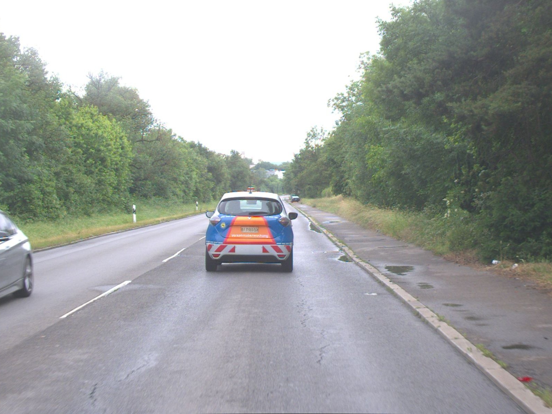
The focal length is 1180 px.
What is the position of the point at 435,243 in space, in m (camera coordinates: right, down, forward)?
(3.97, 0.90, 29.36)

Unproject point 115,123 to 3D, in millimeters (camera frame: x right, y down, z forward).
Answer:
(-10282, -5305, 75952)

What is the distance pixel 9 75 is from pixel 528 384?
4877 centimetres

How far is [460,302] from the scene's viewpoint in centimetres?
1556

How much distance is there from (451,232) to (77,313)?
15.0m

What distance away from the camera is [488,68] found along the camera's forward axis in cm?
2251

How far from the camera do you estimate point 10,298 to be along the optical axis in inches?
631

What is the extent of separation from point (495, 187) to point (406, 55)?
1173 cm

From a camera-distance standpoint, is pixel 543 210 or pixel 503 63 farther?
pixel 503 63

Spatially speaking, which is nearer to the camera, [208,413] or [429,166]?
[208,413]

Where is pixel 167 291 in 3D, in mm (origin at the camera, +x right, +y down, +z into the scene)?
(-1681, 1295, 18314)

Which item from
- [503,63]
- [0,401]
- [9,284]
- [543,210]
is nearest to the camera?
[0,401]

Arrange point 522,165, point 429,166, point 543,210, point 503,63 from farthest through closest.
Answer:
point 429,166
point 522,165
point 503,63
point 543,210

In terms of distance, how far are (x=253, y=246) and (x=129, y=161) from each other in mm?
56354

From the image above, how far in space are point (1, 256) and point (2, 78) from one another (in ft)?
133

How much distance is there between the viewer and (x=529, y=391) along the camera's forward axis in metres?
8.68

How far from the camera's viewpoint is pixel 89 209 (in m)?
63.0

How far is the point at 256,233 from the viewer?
21.8 metres

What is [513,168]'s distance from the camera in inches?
922

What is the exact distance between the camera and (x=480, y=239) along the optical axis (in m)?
23.0

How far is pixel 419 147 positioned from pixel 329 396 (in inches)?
952

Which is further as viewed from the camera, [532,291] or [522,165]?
[522,165]

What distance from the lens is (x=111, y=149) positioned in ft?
239
